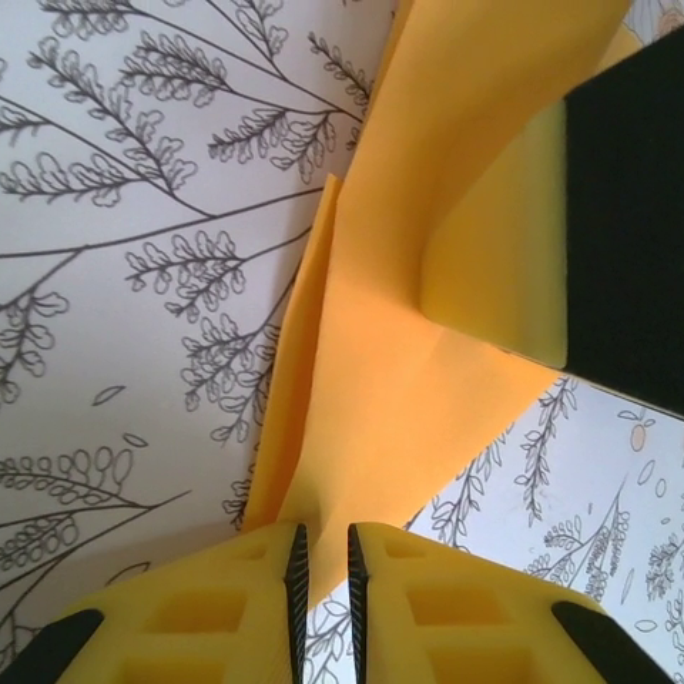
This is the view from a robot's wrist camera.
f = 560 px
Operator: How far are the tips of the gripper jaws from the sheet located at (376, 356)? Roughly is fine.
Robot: The sheet located at (376, 356) is 3 cm away.
